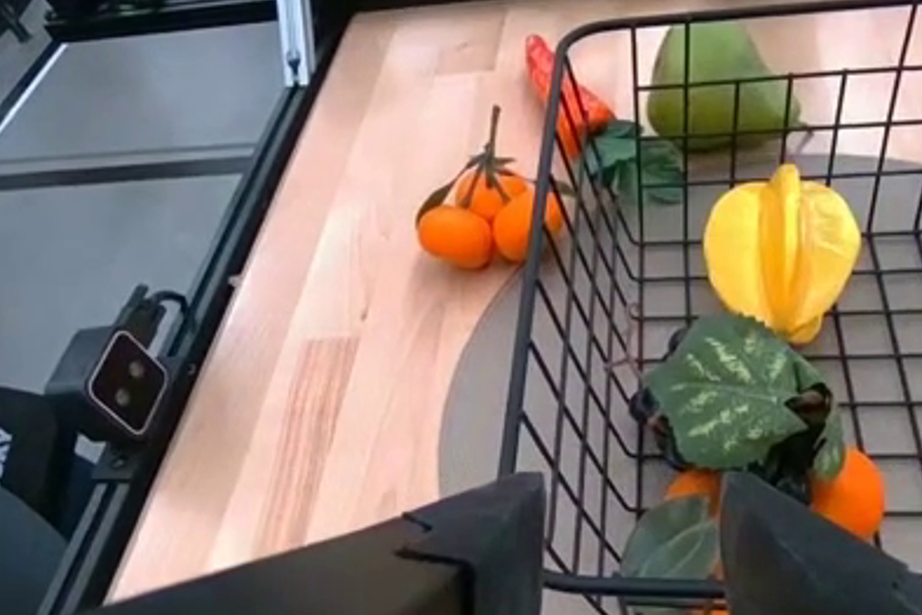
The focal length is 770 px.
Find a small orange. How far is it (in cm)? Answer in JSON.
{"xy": [453, 233], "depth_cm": 41.7}
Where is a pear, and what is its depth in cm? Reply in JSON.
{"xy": [726, 59], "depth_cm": 41.8}
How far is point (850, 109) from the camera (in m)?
0.48
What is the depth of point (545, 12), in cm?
62.5
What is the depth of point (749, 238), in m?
0.34
